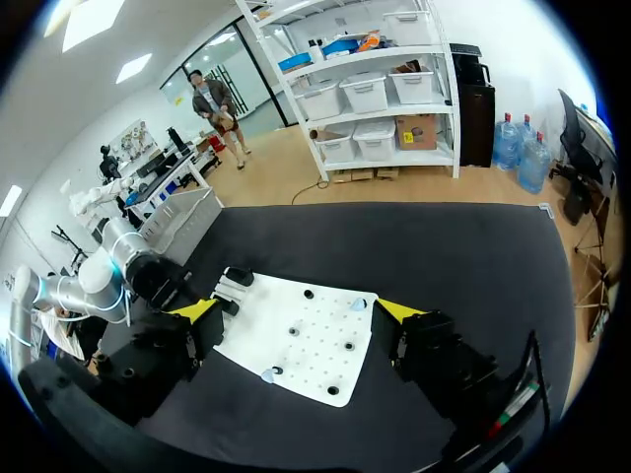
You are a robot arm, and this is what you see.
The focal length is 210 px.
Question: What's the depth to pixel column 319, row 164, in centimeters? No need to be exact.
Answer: About 173 cm

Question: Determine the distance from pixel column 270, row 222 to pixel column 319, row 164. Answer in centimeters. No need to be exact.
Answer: About 139 cm

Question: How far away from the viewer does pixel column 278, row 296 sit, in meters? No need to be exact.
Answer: About 0.32 m

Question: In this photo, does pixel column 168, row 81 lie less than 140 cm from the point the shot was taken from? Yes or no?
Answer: No

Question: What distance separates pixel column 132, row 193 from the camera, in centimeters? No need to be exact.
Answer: About 168 cm

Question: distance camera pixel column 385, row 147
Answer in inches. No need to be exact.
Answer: About 54 in

